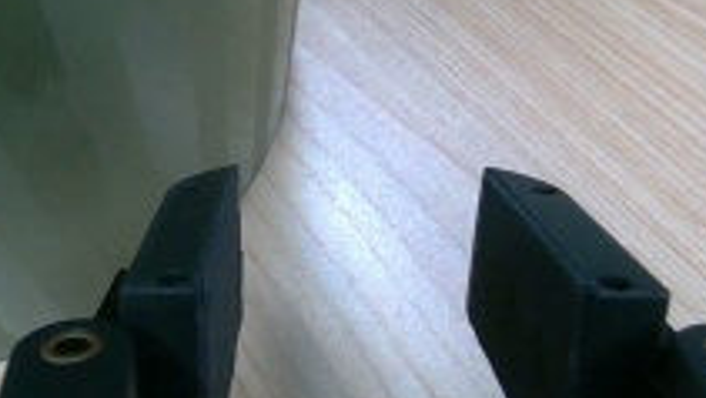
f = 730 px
What's the camera depth reading for the surface at (x=473, y=339)?
=> 15.1 cm
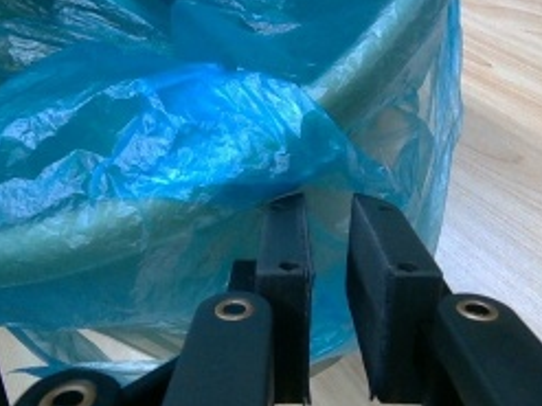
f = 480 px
What's the camera depth reading for the surface at (x=363, y=282)?
=> 8.9 cm
